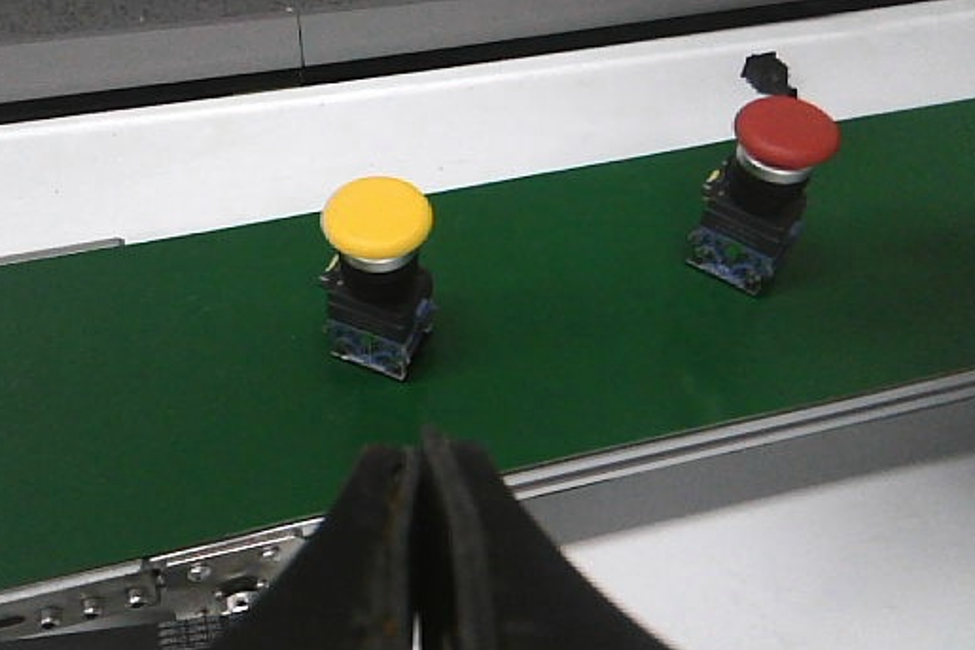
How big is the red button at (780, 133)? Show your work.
Actual size ~ 3.8 cm
Endpoints: (735, 133), (839, 133)
Size in pixels = 839 - 735 = 104 px
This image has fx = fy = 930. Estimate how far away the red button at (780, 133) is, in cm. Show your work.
Distance = focal length * actual size / size in pixels = 930 * 3.8 / 104 = 34.0 cm
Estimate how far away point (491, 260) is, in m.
0.41
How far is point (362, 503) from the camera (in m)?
0.10
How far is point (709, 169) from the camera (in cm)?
44.6
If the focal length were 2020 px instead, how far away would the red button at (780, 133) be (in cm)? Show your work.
Distance = focal length * actual size / size in pixels = 2020 * 3.8 / 104 = 73.8 cm
